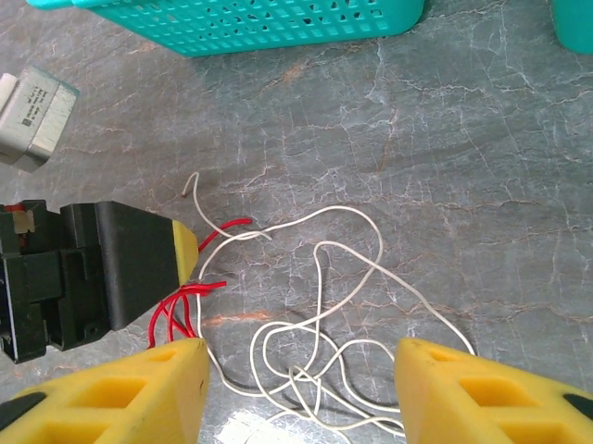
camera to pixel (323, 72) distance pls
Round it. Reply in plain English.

Close to 0.24 metres.

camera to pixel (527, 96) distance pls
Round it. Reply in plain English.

It's 0.19 metres away.

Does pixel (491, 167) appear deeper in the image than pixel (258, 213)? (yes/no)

no

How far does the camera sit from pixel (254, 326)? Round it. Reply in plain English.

Roughly 0.22 metres from the viewpoint.

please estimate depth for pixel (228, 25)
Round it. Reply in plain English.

It's 0.23 metres away.

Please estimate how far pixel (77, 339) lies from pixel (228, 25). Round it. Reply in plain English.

Straight line: 0.20 metres.

